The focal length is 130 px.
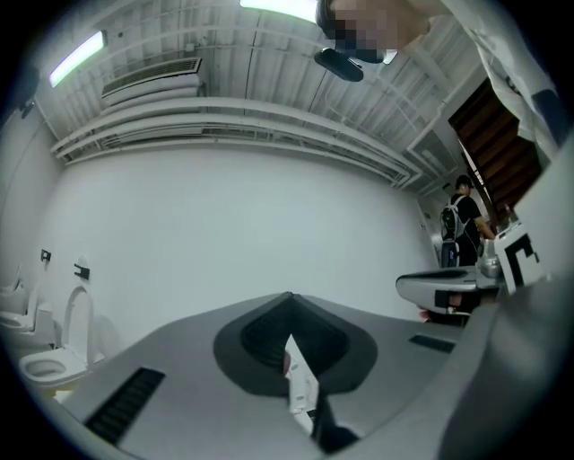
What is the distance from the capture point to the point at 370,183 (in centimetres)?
178.5

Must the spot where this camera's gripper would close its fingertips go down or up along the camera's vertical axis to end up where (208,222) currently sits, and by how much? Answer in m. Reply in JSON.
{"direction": "up", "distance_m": 0.106}

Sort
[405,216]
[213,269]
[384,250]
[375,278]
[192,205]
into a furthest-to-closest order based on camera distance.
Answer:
[405,216] > [384,250] > [375,278] > [192,205] > [213,269]

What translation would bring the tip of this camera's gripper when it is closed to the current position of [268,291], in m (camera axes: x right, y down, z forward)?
(-0.147, 0.368, 0.754)

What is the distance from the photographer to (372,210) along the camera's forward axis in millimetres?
1530

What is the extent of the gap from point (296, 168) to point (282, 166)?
0.155 metres

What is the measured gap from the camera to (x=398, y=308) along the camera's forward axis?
108.6 centimetres

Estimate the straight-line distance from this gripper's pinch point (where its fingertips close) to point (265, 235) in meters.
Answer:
0.928

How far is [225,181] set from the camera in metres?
1.116

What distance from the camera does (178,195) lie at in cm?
93.4

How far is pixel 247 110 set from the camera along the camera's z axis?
120.3cm

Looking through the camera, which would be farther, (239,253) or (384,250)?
(384,250)

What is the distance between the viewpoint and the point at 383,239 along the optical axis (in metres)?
1.392

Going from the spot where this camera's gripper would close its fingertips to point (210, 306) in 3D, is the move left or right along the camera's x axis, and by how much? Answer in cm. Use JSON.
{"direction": "left", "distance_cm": 50.6}

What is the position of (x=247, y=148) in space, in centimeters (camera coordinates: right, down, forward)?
(-47.4, -91.2, 136.1)

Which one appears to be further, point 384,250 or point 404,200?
point 404,200

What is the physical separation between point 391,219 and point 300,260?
1.488 metres

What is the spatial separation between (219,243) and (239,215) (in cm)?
27.5

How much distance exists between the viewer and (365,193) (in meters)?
1.631

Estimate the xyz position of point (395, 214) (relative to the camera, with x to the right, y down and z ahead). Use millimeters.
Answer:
(1580, -223, 1693)

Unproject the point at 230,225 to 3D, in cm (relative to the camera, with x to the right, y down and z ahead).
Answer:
(-44.0, -3.3, 97.5)

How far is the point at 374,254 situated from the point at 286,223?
970 millimetres

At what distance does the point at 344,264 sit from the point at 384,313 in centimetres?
66.7

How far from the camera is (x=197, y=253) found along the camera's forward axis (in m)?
0.823

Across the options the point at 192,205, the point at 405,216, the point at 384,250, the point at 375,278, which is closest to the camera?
the point at 192,205

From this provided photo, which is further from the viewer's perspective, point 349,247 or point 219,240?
point 349,247

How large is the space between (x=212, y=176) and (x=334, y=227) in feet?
4.033
